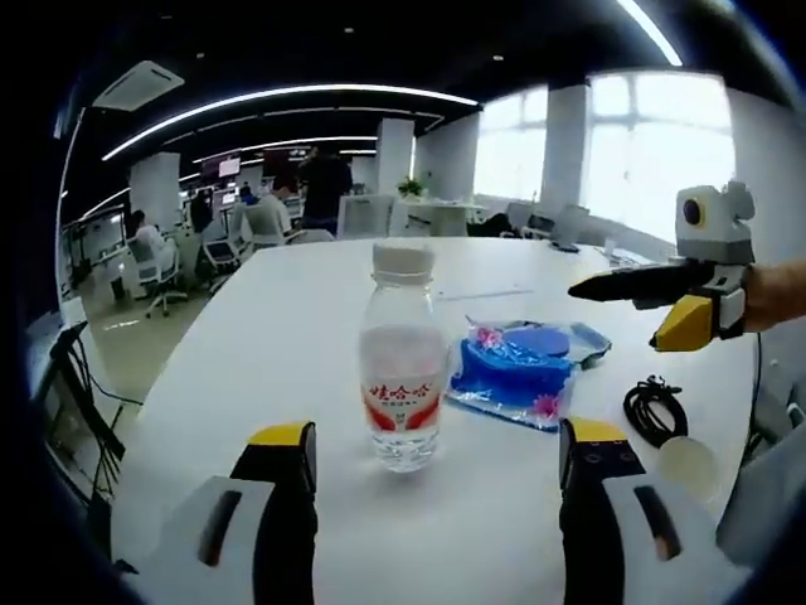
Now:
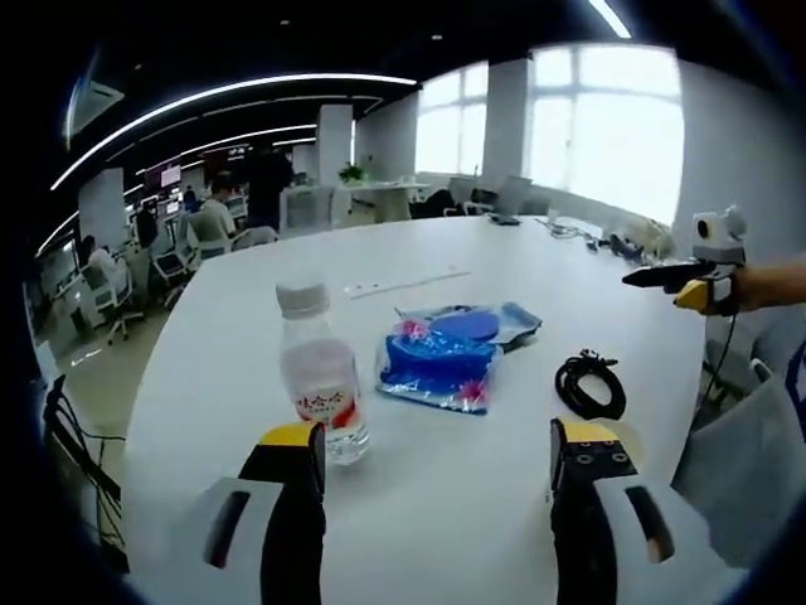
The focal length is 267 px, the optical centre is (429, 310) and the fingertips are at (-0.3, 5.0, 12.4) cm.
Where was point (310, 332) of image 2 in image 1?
[402, 308]
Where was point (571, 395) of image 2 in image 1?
[639, 419]
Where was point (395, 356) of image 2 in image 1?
[469, 362]
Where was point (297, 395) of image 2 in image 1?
[375, 381]
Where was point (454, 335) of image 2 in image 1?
[527, 348]
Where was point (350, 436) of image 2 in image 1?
[418, 441]
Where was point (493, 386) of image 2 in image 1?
[566, 403]
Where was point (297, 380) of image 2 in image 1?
[378, 363]
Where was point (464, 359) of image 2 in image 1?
[540, 372]
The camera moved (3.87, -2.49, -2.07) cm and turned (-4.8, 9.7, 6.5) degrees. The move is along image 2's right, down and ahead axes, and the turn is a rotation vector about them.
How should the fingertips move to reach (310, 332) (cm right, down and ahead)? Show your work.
In image 1: (402, 308)
Lens distortion: too large to triangulate
Depth ≈ 15.2 cm
Right of the camera ≈ -7.3 cm
Down from the camera ≈ 1.3 cm
Offset = (right, down, depth) - fingertips = (-7.3, 1.3, 15.2) - (-0.3, 5.0, 12.4) = (-7.0, -3.7, 2.8) cm
Between the fingers? no
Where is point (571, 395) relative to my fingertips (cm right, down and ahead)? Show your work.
In image 1: (639, 419)
Lens distortion: too large to triangulate
Depth ≈ 28.8 cm
Right of the camera ≈ 17.6 cm
Down from the camera ≈ 10.5 cm
Offset = (right, down, depth) - fingertips = (17.6, 10.5, 28.8) - (-0.3, 5.0, 12.4) = (17.9, 5.5, 16.4) cm
Between the fingers? no
